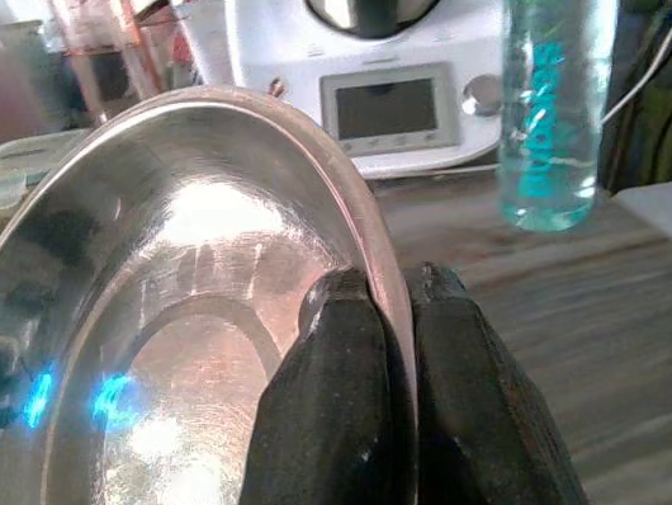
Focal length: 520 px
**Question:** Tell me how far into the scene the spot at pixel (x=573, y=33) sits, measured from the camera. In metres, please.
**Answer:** 0.284 metres

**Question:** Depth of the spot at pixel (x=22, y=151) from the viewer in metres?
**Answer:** 0.528 metres

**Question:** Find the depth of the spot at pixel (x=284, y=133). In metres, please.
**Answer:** 0.110 metres

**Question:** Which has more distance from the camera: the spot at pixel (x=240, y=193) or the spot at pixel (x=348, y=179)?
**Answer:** The spot at pixel (x=240, y=193)

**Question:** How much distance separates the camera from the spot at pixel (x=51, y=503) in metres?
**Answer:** 0.160 metres

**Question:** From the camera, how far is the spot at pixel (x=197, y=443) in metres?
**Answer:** 0.141 metres

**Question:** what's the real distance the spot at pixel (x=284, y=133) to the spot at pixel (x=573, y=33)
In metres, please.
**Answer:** 0.246 metres

